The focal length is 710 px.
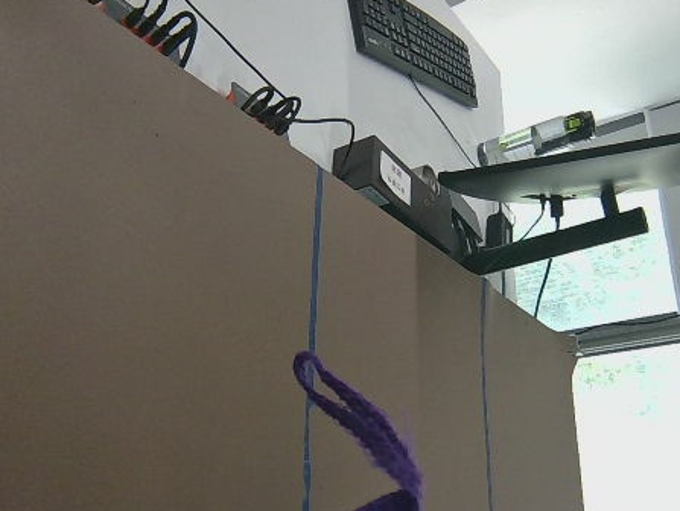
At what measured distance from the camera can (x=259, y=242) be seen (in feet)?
2.204

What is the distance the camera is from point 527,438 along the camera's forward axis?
1.102 m

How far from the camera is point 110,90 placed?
56.7 centimetres

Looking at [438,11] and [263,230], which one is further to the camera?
[438,11]

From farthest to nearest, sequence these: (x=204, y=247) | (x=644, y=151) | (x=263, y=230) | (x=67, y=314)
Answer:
(x=644, y=151) → (x=263, y=230) → (x=204, y=247) → (x=67, y=314)

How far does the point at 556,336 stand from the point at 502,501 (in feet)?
1.418

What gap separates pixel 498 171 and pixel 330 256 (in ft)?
0.940

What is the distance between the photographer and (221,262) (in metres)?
0.625

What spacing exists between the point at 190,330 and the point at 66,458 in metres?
0.147

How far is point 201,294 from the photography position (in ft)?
1.952

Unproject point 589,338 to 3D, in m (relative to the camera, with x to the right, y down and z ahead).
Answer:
(0.495, 0.164, 1.380)

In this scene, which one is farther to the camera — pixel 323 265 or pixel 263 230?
pixel 323 265

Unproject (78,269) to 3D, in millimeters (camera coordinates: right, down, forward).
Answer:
(-184, 11, 505)

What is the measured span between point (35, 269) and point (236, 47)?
477mm

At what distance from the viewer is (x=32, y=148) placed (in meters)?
0.499

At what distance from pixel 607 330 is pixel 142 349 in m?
1.072

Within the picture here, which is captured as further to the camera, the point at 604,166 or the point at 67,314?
the point at 604,166

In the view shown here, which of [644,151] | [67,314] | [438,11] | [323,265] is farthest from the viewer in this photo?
[438,11]

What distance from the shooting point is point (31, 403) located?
0.452 metres

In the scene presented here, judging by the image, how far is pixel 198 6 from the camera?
32.88 inches

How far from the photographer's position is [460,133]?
1.422 m

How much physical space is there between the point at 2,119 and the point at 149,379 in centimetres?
20.6

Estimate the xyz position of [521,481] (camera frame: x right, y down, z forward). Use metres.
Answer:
(0.274, 0.342, 1.043)
